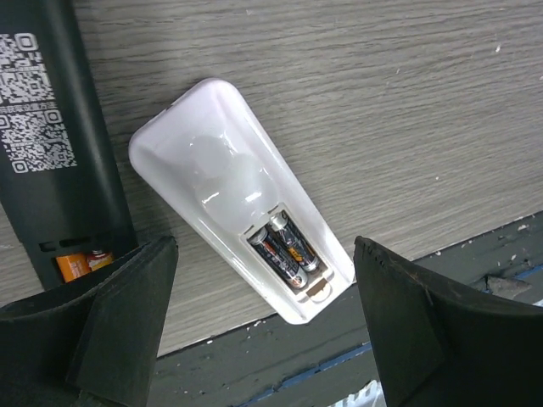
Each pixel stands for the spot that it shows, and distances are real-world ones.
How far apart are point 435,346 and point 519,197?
0.23 m

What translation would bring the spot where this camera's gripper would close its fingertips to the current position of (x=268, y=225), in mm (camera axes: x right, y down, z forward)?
(2, -9, 2)

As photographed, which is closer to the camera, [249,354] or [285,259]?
[285,259]

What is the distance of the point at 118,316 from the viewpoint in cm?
9.3

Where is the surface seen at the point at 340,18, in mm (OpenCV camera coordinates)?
(30, -82, 144)

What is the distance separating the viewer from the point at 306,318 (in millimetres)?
182

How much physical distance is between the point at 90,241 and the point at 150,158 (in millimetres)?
38

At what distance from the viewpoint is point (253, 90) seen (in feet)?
0.46

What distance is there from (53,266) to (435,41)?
20.1 centimetres

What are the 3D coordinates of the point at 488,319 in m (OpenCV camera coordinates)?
(0.039, 0.021, 0.060)

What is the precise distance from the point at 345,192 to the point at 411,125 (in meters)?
0.05

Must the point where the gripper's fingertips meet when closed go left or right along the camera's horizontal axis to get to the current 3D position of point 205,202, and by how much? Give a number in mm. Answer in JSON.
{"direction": "left", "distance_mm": 24}

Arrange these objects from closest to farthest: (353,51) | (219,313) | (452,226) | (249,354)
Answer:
(353,51) < (219,313) < (249,354) < (452,226)

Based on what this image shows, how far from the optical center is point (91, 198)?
11.8 centimetres

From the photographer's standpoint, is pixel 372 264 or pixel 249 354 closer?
pixel 372 264

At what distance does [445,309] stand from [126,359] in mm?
88

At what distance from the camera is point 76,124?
108 mm

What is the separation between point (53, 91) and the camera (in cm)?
10.3

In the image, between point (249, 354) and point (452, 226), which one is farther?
point (452, 226)

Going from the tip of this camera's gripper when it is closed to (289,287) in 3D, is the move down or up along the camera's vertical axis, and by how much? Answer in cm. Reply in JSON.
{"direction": "down", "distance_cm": 2.3}

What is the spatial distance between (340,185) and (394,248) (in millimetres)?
67

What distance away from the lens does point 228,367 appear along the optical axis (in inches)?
7.74

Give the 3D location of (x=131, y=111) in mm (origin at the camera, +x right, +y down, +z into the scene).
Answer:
(-54, -36, 126)

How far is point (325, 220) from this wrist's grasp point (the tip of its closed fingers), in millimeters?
48

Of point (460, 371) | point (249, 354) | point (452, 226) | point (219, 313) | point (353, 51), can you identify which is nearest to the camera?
point (460, 371)

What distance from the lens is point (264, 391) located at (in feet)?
0.71

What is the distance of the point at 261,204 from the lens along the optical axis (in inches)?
5.94
